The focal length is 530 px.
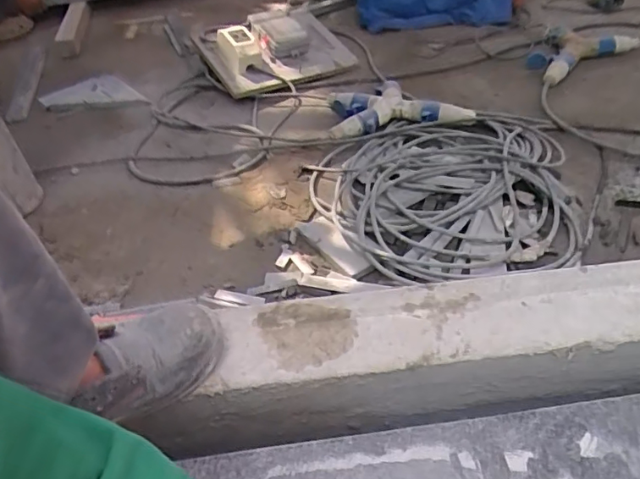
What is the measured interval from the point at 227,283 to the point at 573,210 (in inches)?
26.30

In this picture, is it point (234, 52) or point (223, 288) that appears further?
point (234, 52)

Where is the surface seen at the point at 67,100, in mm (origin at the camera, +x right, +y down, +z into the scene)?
(-729, -402, 1515)

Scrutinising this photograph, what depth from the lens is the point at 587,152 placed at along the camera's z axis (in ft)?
3.777

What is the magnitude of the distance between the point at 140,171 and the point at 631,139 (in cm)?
111.0

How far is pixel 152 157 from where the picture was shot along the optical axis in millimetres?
1266

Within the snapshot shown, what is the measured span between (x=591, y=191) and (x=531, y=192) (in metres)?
0.128

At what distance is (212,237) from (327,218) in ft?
0.750

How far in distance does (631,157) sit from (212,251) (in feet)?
2.977

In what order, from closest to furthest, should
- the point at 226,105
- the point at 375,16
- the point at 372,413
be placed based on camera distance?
the point at 372,413, the point at 226,105, the point at 375,16

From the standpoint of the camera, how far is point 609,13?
5.632ft

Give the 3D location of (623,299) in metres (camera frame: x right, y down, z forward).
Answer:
(0.351, 0.069, 0.616)

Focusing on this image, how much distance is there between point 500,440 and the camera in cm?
51.0

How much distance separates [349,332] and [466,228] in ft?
1.386

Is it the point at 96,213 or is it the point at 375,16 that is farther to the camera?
the point at 375,16

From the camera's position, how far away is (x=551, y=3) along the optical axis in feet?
6.106

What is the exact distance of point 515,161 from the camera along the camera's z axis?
3.473 feet

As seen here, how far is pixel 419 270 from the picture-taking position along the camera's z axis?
34.55 inches

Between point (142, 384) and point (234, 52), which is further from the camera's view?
point (234, 52)

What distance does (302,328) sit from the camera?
610 mm

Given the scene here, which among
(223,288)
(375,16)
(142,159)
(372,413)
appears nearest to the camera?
(372,413)

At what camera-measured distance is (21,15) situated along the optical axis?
1.967 m

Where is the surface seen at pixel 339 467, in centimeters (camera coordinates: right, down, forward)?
(1.8, 21.2, 50.3)
